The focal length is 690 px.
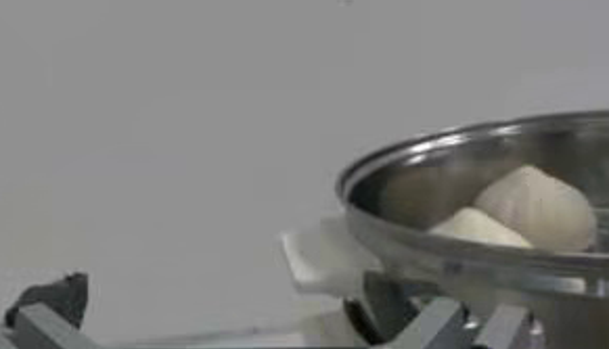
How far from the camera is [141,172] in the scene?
0.677 meters

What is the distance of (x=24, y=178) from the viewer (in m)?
0.660

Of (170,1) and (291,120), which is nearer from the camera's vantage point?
(170,1)

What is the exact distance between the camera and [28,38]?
0.629 meters

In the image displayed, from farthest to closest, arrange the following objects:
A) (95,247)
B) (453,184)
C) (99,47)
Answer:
1. (95,247)
2. (99,47)
3. (453,184)

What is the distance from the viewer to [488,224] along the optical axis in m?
0.407

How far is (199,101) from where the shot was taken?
66.9cm

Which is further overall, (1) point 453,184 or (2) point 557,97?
(2) point 557,97

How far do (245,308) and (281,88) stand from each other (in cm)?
23.1

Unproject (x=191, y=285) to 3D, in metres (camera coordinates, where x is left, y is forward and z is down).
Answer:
(0.118, 0.712, 0.114)

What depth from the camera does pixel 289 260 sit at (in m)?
0.372

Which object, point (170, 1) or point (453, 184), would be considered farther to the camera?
point (170, 1)

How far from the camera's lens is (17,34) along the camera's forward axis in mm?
626

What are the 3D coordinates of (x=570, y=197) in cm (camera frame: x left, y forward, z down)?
(-16.6, 46.9, 1.3)

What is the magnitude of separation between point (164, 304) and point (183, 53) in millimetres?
260

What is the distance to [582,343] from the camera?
28.4cm

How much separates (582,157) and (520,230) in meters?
0.096

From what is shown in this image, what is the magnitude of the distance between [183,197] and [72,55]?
0.180m

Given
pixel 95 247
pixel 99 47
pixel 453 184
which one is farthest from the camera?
pixel 95 247

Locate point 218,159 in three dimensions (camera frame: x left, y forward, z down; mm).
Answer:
(87, 686, -15)

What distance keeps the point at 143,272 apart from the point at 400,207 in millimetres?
325

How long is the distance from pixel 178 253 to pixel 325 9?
285 millimetres

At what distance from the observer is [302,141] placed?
69.4 centimetres
